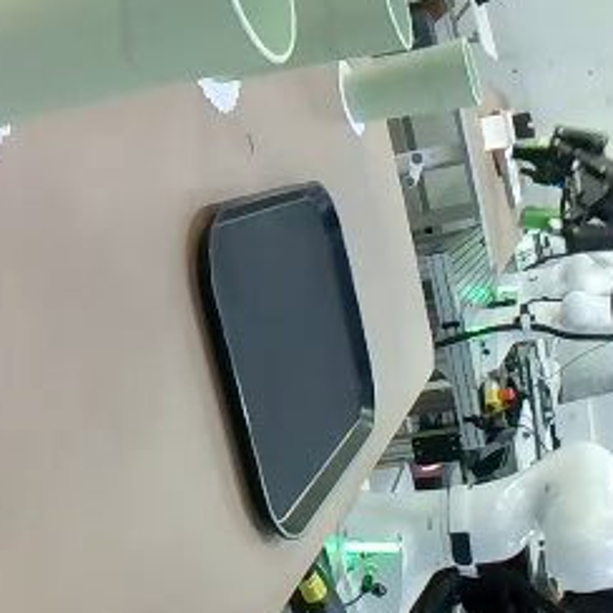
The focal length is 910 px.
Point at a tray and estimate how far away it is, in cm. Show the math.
Pixel: (275, 265)
Edge pixels: (257, 197), (324, 499)
Size in the image = √((324 − 257)² + (499 − 197)²) = 309 px
True size ≈ 26.4 cm
Distance from the camera = focal length × true size / size in the image = 910 × 26.4 / 309 = 77.7 cm
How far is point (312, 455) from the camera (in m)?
0.78
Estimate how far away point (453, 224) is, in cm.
307.7
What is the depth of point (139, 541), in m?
0.52
